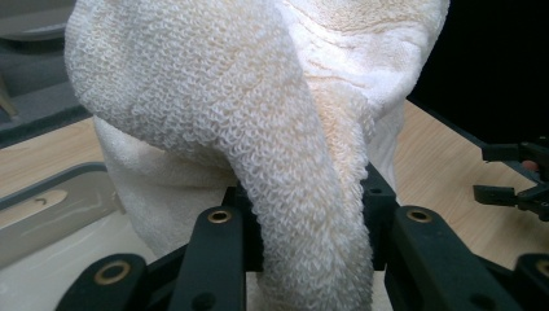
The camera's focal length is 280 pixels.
How far away does the surface at (310, 184) sit from the point where this was shot? Use a full sentence. From the lens, the surface at (310, 184) is about 72mm away.
How far from the camera would you say the towel near (259, 130) is? Use a full sentence. The picture puts the towel near (259, 130) at a depth of 72mm.
Range to the surface at (386, 263)? Use a full sentence. The picture puts the surface at (386, 263) at a depth of 80mm.
In this image, which is closer: the surface at (402, 149) or the surface at (253, 170)? Use a full sentence. The surface at (402, 149) and the surface at (253, 170) differ in depth, and the closer of them is the surface at (253, 170).
Please verify whether the lens is less than 50mm from the surface at (372, 244). (yes/no) No.
Give me the depth of the surface at (407, 213). Use a full sentence. The camera sees the surface at (407, 213) at a depth of 74mm.
